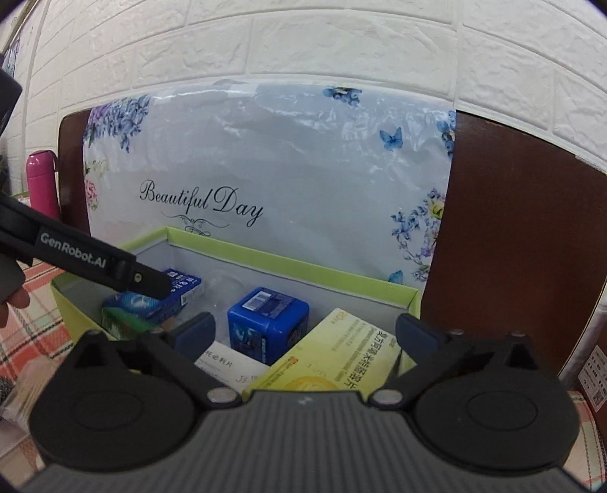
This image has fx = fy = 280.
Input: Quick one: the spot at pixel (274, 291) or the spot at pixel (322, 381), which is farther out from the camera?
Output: The spot at pixel (274, 291).
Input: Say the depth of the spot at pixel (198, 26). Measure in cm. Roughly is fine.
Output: It's roughly 24 cm from the lens.
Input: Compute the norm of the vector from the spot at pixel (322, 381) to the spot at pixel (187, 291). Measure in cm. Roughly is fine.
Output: Somewhere around 17 cm.
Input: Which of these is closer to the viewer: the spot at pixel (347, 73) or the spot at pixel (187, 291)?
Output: The spot at pixel (347, 73), by the look of it.
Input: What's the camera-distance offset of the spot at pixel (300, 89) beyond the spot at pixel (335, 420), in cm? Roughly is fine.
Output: The spot at pixel (300, 89) is 16 cm farther back.
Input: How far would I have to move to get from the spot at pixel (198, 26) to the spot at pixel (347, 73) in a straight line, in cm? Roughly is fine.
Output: About 19 cm, straight-line.
